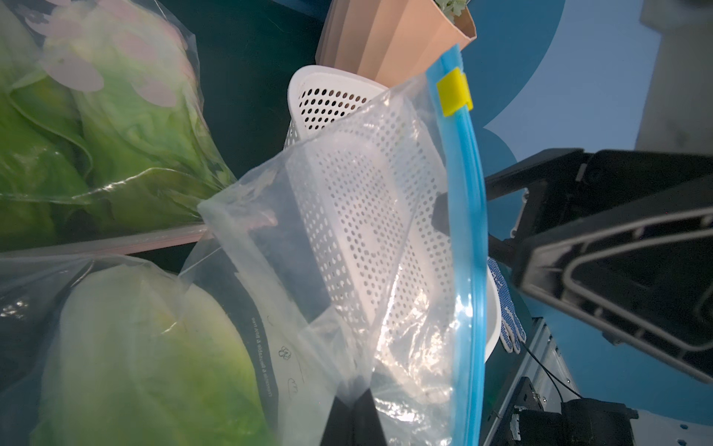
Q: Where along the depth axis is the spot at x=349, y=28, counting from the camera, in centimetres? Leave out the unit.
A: 31.4
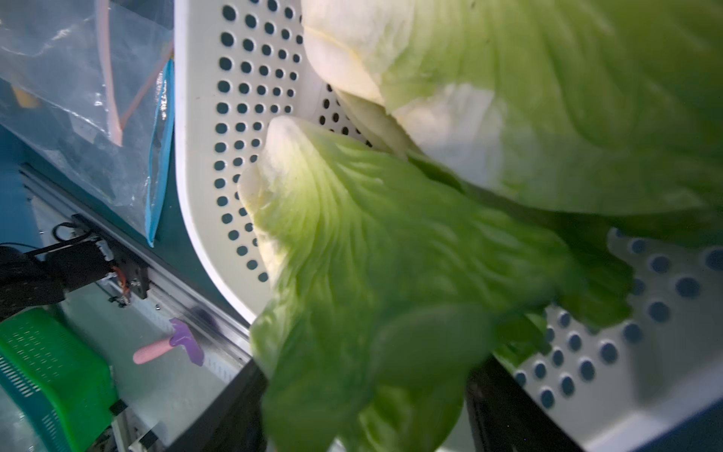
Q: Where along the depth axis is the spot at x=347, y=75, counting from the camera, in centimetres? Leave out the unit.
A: 10.6
